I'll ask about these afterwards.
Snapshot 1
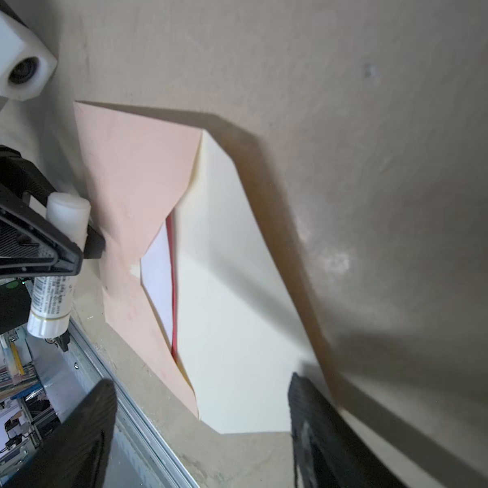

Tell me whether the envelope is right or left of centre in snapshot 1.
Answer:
left
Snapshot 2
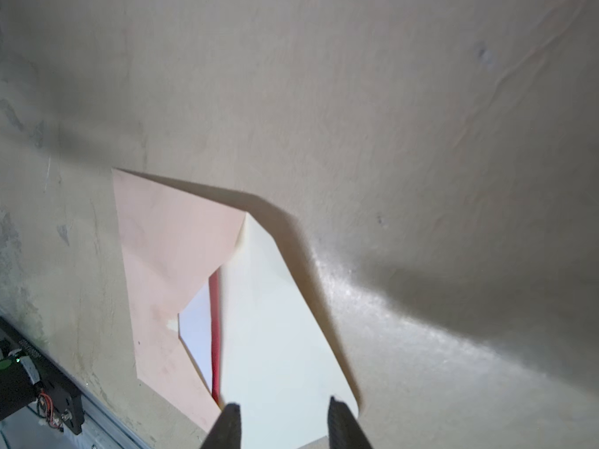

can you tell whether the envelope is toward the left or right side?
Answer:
left
